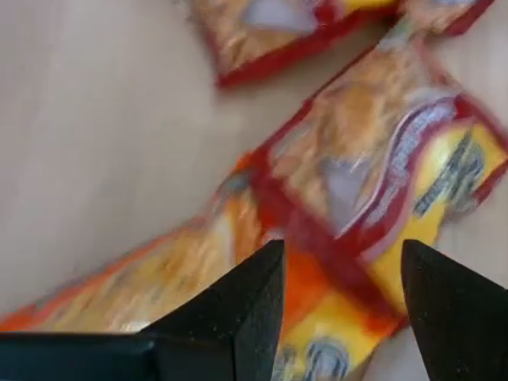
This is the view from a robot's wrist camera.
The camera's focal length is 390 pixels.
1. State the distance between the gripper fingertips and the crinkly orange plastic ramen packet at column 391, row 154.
3.5 inches.
